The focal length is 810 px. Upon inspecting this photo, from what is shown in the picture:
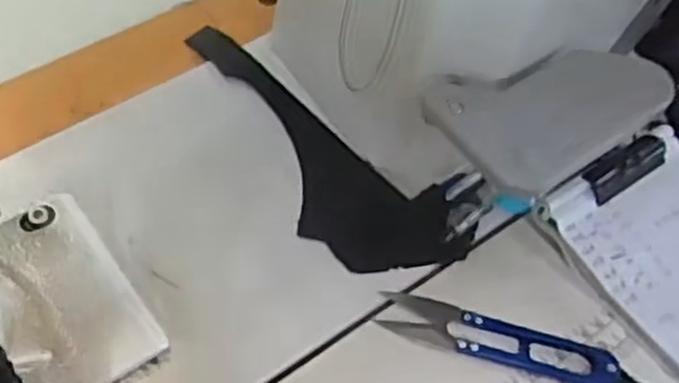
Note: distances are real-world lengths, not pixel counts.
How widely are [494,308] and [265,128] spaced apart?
16.0 cm

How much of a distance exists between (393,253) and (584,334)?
0.348 feet

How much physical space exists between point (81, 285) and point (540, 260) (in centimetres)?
24.3

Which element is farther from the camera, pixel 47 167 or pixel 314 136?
pixel 314 136

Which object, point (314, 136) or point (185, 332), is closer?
point (185, 332)

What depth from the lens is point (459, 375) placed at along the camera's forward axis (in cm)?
40.2

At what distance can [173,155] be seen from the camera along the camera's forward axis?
1.438 feet

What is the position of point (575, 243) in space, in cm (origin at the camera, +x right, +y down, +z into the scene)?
(12.6, 2.8, 44.7)

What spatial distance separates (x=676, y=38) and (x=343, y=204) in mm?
260

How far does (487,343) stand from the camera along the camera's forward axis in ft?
1.37

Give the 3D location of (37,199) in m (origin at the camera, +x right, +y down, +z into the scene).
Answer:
(-0.158, 0.004, 0.409)

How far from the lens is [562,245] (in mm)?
445

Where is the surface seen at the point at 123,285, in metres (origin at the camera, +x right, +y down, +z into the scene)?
(-0.109, 0.047, 0.396)

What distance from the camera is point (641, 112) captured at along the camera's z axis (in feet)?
1.28

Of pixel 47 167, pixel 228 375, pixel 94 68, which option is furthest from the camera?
pixel 94 68

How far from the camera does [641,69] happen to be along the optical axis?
1.340ft

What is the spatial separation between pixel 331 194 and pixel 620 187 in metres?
0.16

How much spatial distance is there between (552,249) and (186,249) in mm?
196

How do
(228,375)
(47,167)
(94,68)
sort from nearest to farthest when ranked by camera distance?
(228,375) → (47,167) → (94,68)

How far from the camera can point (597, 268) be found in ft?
1.46

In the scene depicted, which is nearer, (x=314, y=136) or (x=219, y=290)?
(x=219, y=290)

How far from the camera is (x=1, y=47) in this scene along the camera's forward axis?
502mm

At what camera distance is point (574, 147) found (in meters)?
0.37
